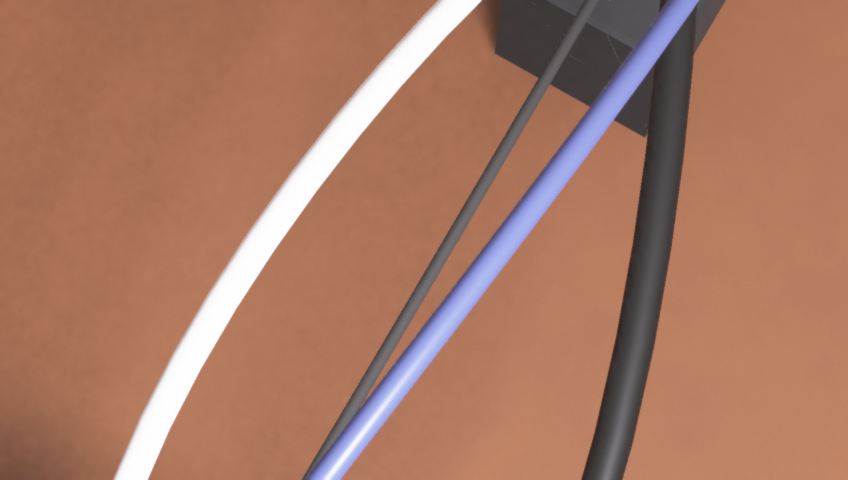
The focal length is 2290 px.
Tell me the distance from the viewpoint to the surface at (x=373, y=406). Depth: 51.1 centimeters.
how about the surface at (x=663, y=215), is it farther than 28 centimeters from the camera Yes.
Estimate the camera's range to the surface at (x=7, y=119). The surface at (x=7, y=119) sits about 85.5 centimeters away.
does the surface at (x=163, y=352) sit further than 100 centimeters away from the lens No.
What's the distance between the surface at (x=7, y=119) and the surface at (x=4, y=174)? The distance is about 2.1 centimeters.
Give the depth of the surface at (x=4, y=174) relative to the camera. I'd say 84.9 centimeters.
